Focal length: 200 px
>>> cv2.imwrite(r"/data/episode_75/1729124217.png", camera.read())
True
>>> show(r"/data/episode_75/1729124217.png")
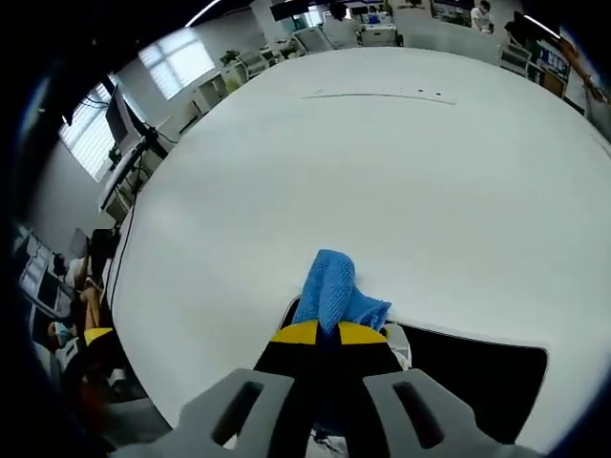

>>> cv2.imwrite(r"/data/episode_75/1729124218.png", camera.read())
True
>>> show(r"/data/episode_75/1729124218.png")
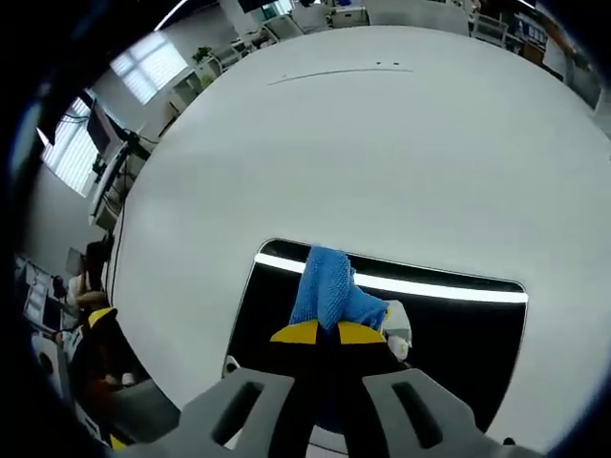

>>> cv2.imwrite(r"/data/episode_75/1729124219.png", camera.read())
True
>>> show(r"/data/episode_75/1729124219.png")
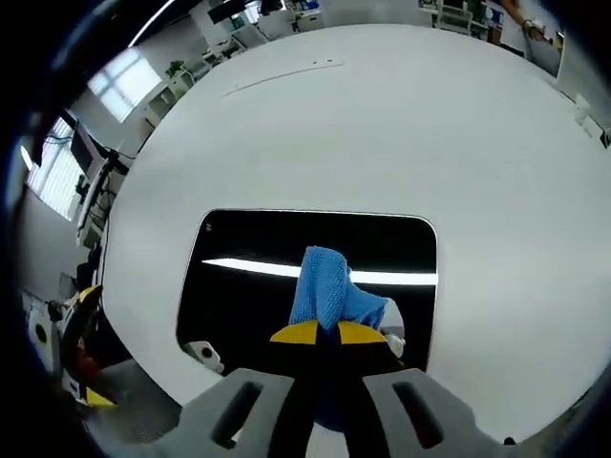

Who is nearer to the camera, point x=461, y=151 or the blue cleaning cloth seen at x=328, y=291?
blue cleaning cloth seen at x=328, y=291
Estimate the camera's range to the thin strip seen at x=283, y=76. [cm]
33.6
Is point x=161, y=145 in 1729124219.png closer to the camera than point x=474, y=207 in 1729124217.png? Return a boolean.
False
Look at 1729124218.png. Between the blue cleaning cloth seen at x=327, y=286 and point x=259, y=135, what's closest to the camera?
blue cleaning cloth seen at x=327, y=286
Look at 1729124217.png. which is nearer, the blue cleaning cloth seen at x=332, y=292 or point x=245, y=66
blue cleaning cloth seen at x=332, y=292
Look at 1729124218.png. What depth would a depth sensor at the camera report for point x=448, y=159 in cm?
16.3
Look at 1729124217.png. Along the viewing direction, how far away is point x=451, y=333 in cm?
10.2
